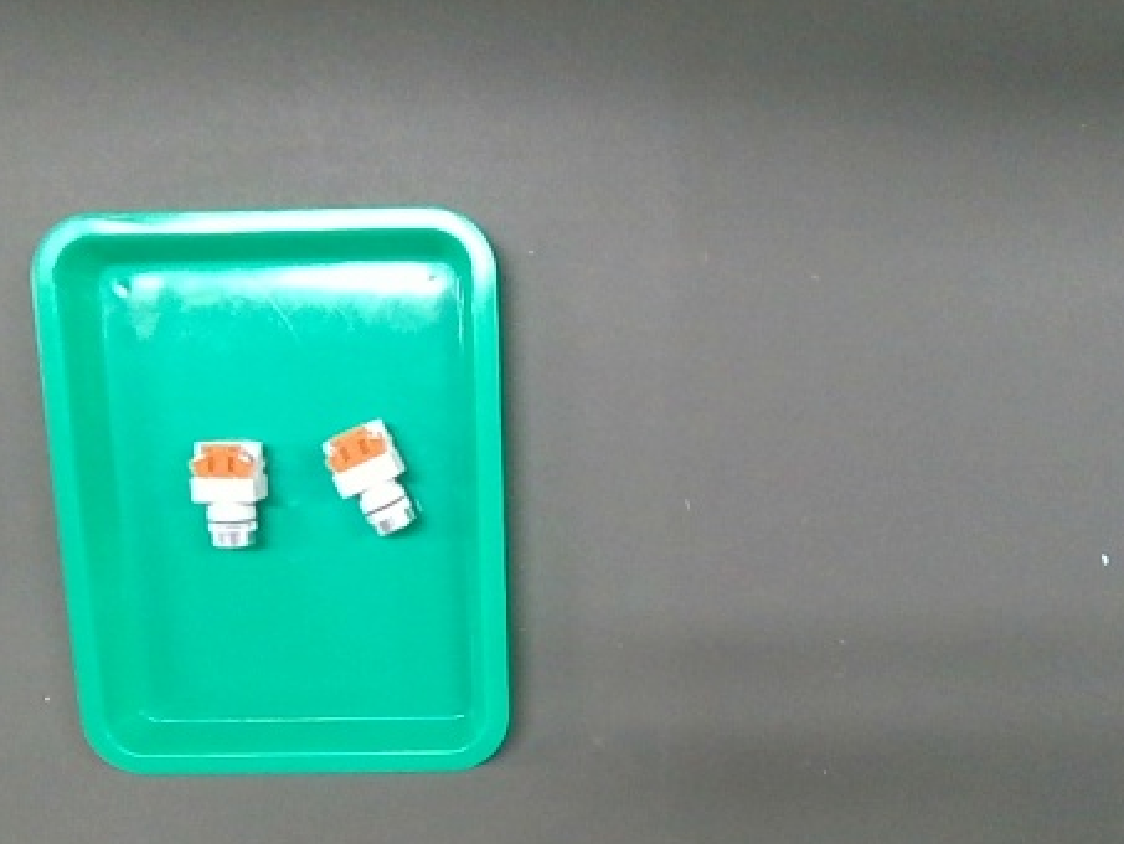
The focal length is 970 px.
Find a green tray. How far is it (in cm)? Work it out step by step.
Location: (333, 644)
Edges: (262, 211), (280, 771)
Span in the image = √((280 − 262)² + (771 − 211)²) = 560 px
Physical span ≈ 33.4 cm
Depth = focal length × physical span ÷ span in the image = 970 × 33.4 ÷ 560 = 57.9 cm
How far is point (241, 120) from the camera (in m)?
0.550
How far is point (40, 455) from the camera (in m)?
0.587
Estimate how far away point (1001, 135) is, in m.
0.549
